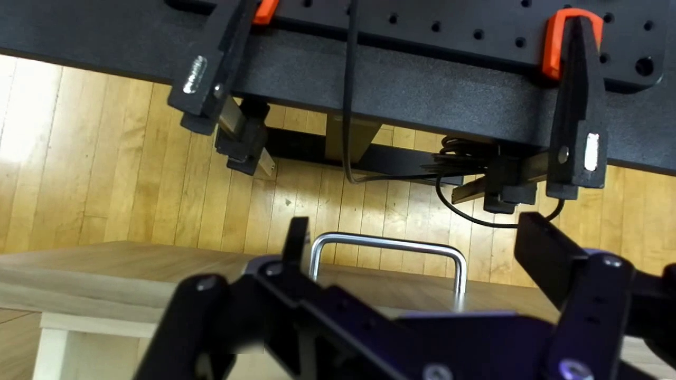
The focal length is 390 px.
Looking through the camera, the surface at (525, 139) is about 219 mm away.
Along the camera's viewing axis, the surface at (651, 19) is 225 mm out.
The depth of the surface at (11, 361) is 611 mm.
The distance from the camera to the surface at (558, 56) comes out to 216 mm.
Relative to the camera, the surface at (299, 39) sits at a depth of 214 mm.
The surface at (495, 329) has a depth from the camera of 93 mm.
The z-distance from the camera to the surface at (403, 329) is 82 mm.
